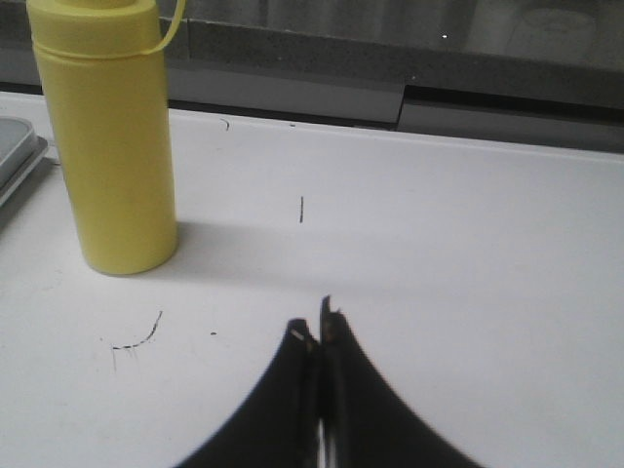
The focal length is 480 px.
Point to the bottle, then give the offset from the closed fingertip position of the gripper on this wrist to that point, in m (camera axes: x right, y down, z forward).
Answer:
[109, 136], offset (-0.107, -0.077, 0.136)

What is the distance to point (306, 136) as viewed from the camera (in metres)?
0.500

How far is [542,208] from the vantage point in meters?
0.437

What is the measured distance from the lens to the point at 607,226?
423mm

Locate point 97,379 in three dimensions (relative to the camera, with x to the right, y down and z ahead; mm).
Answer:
(-110, 82, 252)

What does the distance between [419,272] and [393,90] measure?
24.4 cm

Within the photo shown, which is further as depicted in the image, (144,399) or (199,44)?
(199,44)

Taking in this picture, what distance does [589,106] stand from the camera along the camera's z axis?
52.4 centimetres

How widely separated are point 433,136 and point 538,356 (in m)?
0.295

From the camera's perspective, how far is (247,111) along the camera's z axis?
0.531 metres

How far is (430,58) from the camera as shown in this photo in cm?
47.8

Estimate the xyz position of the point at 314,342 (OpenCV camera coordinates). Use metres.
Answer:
(0.001, 0.024, 0.098)

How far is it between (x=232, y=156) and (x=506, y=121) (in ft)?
1.004

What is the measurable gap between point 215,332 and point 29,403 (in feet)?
0.319

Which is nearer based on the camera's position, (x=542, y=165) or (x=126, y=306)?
(x=126, y=306)

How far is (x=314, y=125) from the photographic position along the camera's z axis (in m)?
0.523

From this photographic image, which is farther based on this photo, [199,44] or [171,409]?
[199,44]

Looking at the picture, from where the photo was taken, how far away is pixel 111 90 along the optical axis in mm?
239
